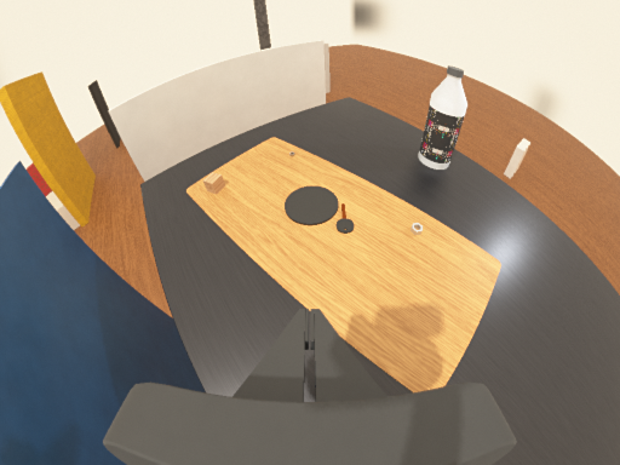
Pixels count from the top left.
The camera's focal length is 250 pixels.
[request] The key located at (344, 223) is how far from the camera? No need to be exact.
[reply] Roughly 36 centimeters.
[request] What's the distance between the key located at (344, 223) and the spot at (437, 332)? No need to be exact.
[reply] My estimate is 20 centimeters.
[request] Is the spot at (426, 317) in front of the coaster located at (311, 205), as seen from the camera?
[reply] yep
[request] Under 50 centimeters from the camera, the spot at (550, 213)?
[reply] nope
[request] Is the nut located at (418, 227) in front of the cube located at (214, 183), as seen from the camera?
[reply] yep
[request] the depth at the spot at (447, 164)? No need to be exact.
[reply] I'd estimate 43 centimeters.
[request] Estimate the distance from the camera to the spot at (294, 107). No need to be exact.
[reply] 76 centimeters from the camera.
